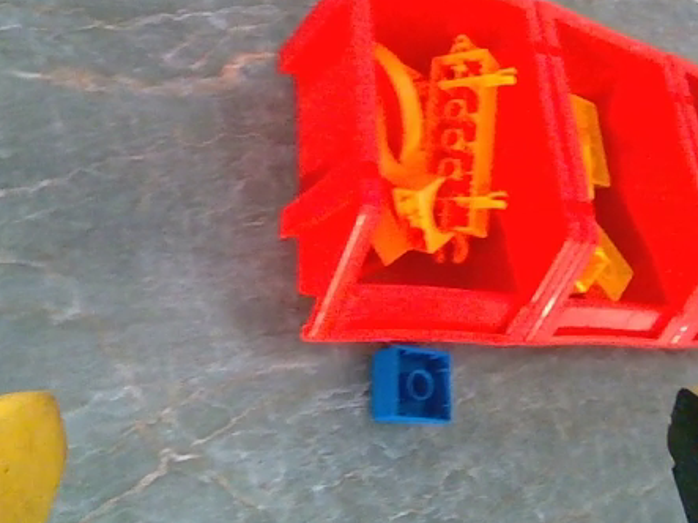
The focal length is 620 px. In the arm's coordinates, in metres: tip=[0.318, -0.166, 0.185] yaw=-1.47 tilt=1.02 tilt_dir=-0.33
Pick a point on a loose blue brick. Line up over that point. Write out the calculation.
Loose blue brick: pixel (412, 383)
Spot straight below the gripper: (105, 455)
Offset right in the image ≈ 0.128 m
Offset up in the image ≈ 0.033 m
Image right, in the arm's axes = (cos(yaw), sin(yaw)) = (cos(-1.47), sin(-1.47)) = (0.101, -0.995)
Image up, in the arm's axes = (-sin(yaw), cos(yaw)) = (0.995, 0.101)
Move = offset right · image right + offset up · image up = 0.128 · (0.101, -0.995) + 0.033 · (0.995, 0.101) = (0.046, -0.124) m
Goal = tip + move = (0.318, -0.166) + (0.046, -0.124) = (0.364, -0.290) m
Distance to move = √(0.046² + (-0.124)²) = 0.132 m
Lined up before the move (within 0.02 m)? 0.132 ≥ 0.02, so no
